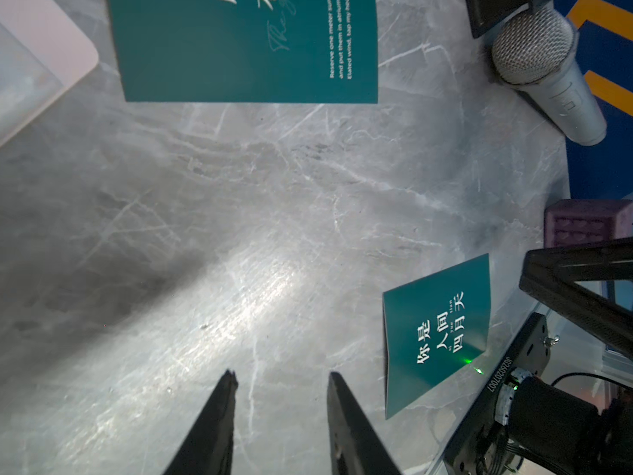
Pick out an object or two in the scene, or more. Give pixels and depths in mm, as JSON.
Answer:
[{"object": "silver microphone", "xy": [548, 69], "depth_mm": 231}, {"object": "small purple block", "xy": [585, 222], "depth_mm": 333}]

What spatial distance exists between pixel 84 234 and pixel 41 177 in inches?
0.91

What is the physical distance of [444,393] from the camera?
273 millimetres

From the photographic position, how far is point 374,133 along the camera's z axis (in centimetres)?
18.5

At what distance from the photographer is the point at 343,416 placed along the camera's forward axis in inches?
3.00

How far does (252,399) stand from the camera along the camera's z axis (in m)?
0.155

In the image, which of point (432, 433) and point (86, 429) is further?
point (432, 433)

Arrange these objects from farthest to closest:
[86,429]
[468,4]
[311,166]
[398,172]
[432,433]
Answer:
[432,433] → [468,4] → [398,172] → [311,166] → [86,429]

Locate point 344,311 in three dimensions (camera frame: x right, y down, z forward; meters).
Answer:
(0.016, 0.043, 0.188)

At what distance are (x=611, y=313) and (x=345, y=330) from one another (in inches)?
5.18

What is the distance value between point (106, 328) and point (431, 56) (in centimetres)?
24.9

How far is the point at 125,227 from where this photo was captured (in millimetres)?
109

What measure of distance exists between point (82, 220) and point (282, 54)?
0.115 metres

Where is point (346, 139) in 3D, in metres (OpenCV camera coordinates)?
(0.017, -0.055, 0.173)

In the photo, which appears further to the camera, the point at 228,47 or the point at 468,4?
the point at 468,4

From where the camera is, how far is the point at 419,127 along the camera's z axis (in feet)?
0.692

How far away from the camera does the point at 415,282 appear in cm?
22.8

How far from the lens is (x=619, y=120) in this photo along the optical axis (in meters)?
0.379
